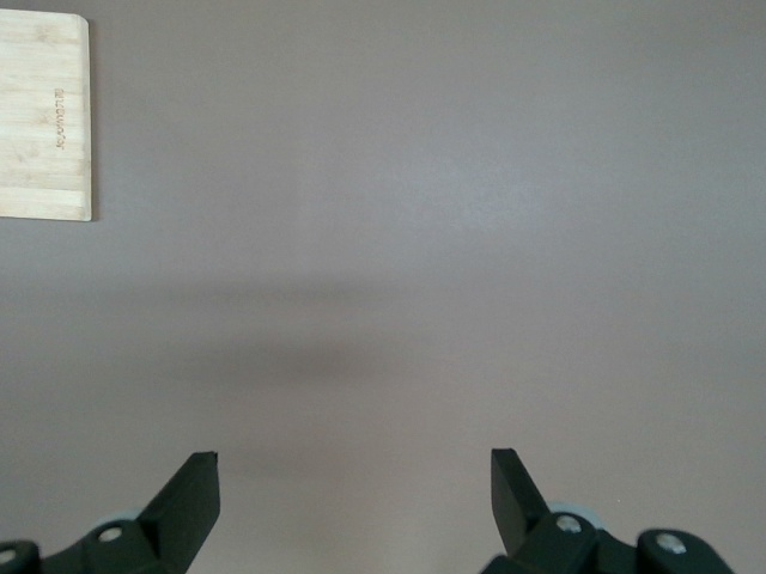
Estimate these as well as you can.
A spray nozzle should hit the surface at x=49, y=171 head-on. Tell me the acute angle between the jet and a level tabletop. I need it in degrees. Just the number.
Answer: 88
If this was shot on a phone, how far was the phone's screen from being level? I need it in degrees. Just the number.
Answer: 7
